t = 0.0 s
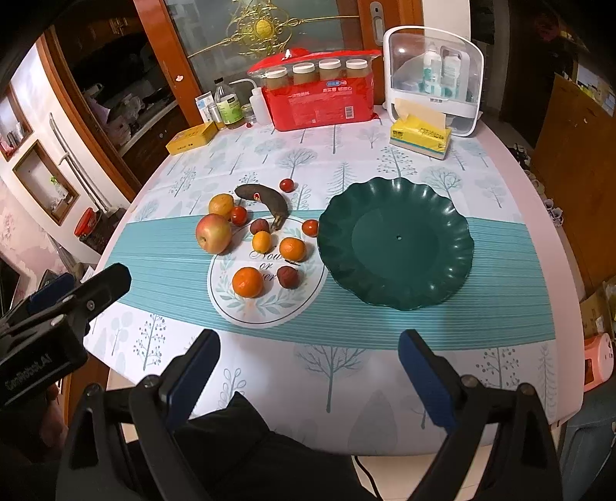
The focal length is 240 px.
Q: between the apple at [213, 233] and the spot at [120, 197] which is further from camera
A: the spot at [120, 197]
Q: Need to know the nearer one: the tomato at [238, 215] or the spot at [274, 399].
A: the spot at [274, 399]
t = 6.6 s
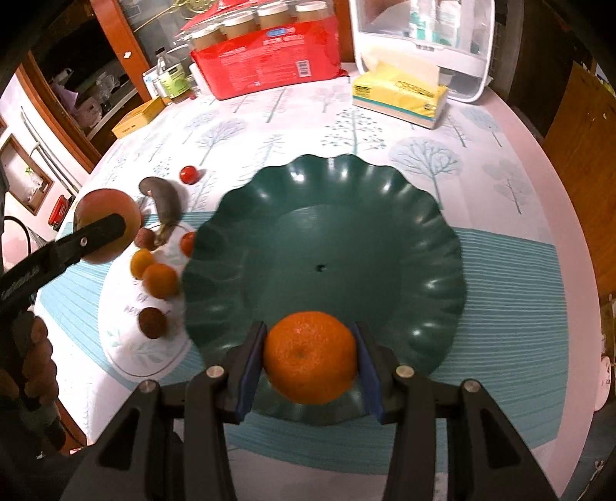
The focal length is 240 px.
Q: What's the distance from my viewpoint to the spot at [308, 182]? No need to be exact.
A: 231 mm
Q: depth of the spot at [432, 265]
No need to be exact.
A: 175 mm
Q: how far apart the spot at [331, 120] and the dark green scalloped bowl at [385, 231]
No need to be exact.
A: 213 mm
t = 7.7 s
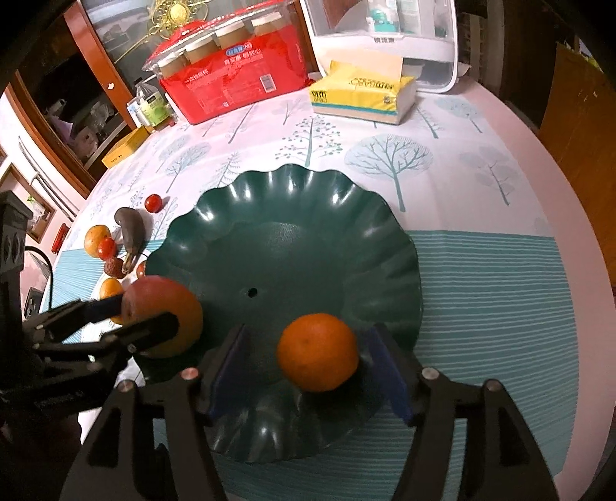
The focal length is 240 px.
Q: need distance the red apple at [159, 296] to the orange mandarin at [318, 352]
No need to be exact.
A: 111 mm
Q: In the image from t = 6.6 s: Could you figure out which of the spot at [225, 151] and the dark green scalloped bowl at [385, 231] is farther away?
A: the spot at [225, 151]
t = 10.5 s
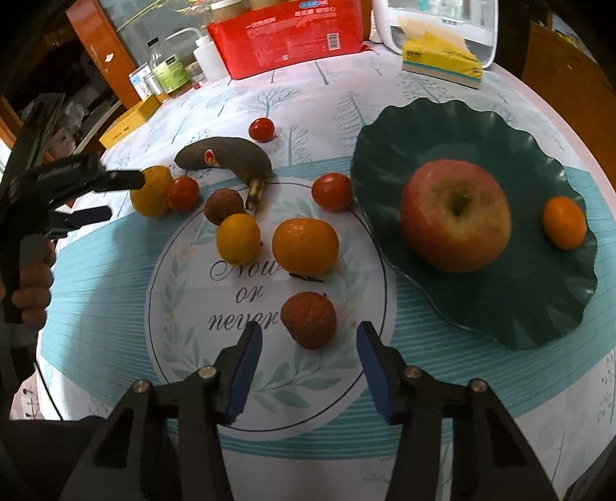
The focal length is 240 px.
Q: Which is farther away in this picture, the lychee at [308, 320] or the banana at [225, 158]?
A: the banana
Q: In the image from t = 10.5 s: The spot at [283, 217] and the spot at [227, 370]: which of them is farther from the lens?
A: the spot at [283, 217]
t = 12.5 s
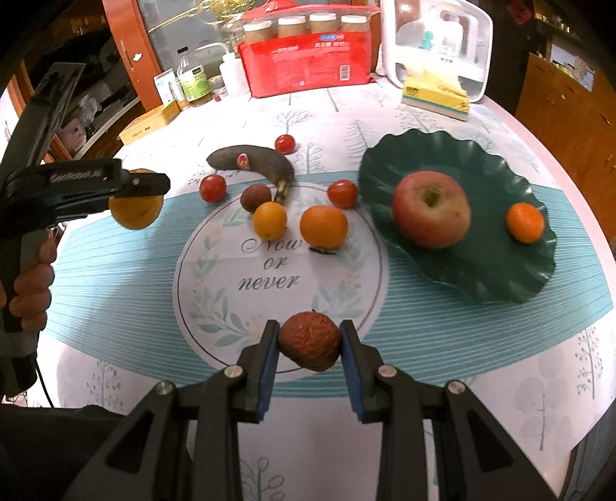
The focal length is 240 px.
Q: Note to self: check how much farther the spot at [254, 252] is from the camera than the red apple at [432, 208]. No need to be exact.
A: 65 mm
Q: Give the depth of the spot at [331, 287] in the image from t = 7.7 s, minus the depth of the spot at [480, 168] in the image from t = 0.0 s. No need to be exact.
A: -238 mm
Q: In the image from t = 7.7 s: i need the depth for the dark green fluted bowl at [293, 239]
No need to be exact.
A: 194 mm
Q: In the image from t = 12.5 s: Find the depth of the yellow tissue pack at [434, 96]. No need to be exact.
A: 309 mm
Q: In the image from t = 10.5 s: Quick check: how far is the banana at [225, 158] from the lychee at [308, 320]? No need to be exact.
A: 167 mm
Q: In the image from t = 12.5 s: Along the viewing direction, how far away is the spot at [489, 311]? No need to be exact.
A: 156 mm
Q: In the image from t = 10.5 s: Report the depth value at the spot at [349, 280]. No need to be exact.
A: 149 mm
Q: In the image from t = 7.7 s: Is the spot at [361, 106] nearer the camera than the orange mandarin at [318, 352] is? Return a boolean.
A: false
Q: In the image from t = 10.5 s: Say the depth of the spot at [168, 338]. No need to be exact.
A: 156 mm
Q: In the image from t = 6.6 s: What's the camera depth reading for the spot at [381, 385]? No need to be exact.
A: 69 mm
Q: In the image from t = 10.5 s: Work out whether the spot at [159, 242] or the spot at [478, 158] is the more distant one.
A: the spot at [159, 242]
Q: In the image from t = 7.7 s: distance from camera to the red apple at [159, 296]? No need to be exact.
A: 135 mm
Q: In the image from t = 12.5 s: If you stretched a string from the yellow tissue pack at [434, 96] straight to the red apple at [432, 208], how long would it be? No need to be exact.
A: 350 mm
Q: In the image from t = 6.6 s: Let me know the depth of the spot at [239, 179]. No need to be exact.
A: 274 mm
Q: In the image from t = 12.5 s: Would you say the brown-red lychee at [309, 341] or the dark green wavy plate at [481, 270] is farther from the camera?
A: the dark green wavy plate
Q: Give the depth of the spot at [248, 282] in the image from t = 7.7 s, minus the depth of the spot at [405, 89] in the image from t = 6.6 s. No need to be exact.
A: -57 mm
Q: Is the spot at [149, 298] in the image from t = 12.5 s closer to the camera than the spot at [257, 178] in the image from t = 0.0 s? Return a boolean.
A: true
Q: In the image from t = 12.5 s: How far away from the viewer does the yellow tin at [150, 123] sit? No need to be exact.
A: 450 mm
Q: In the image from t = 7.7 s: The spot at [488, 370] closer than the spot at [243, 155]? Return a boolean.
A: true
